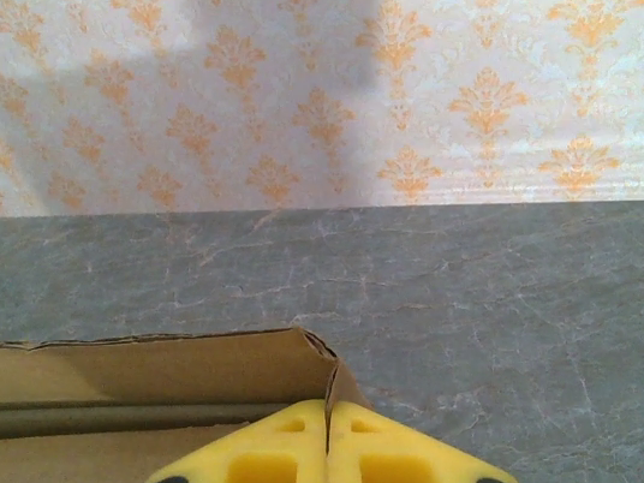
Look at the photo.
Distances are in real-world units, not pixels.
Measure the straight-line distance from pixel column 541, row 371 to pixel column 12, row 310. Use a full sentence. Measured in 3D, the distance from pixel column 541, row 371 to pixel column 12, row 310 is 48.3 cm.
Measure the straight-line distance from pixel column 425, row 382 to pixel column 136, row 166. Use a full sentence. Measured in 3D, the distance from pixel column 425, row 382 to pixel column 136, row 166 is 40.1 cm.
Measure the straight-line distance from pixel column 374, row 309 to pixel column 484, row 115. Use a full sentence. Measured in 3D, the distance from pixel column 374, row 309 to pixel column 484, row 115 is 18.6 cm.
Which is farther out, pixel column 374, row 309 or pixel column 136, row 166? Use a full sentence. Between pixel column 374, row 309 and pixel column 136, row 166, the one lying at greater depth is pixel column 136, row 166.
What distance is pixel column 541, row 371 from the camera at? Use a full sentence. In this image, the depth of pixel column 541, row 371 is roughly 28.7 cm.
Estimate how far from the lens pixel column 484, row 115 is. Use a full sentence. The depth of pixel column 484, row 115 is 38.9 cm.
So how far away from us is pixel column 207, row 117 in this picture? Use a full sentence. Pixel column 207, row 117 lies at roughly 46.6 cm from the camera.
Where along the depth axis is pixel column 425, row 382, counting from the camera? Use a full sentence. The distance between the lens and pixel column 425, row 382 is 29.9 cm.
